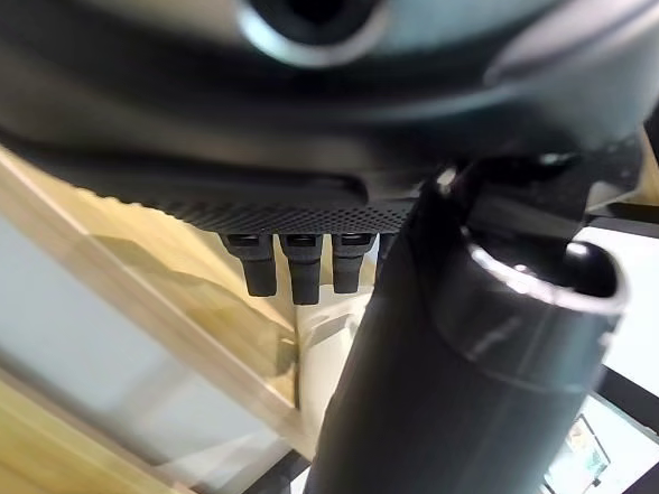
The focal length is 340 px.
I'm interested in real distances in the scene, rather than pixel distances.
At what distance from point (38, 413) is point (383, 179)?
39.5 cm

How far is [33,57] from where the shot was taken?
0.132ft

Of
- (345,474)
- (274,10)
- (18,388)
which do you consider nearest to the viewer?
(274,10)

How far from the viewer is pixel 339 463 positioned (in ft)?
0.21

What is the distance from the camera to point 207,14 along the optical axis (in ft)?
0.12

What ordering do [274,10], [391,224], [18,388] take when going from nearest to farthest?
1. [274,10]
2. [391,224]
3. [18,388]

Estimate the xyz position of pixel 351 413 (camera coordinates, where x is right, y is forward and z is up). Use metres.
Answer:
(0.004, 0.064, -0.032)

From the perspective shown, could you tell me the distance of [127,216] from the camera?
0.14 meters

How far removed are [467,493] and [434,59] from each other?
6.7 centimetres

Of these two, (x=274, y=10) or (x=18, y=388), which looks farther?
(x=18, y=388)

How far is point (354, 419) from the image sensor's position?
0.205 feet

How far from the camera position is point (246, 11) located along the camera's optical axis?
38 mm

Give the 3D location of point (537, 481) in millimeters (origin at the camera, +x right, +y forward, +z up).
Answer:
(37, 56, -42)

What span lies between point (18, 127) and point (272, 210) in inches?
1.63

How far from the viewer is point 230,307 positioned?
16.0 cm

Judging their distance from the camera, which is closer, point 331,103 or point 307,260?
point 331,103

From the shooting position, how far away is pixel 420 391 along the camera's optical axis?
53mm

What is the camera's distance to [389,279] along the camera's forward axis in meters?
0.06

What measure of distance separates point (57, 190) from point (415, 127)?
0.421 ft

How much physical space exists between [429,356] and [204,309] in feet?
0.38

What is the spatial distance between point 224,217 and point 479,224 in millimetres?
56

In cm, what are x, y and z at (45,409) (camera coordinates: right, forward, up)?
(-25.3, 30.3, -14.5)
